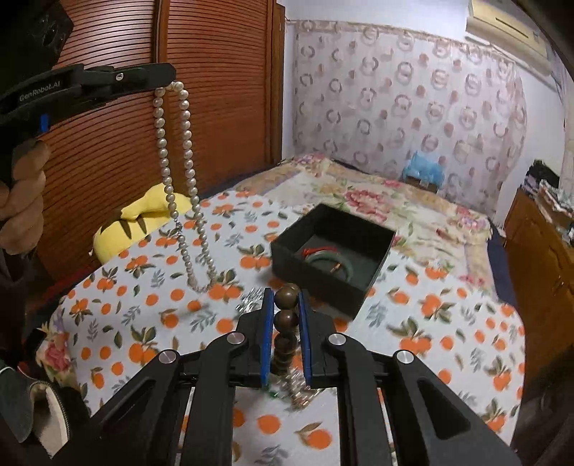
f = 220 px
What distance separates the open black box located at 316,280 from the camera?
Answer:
around 9.9 inches
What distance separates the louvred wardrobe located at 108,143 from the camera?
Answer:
around 22.2 inches
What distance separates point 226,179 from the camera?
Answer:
around 43.4 inches
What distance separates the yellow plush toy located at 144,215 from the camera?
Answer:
around 23.6 inches
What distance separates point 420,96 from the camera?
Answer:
around 51.6 inches
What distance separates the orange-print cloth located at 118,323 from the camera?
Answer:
around 8.8 inches
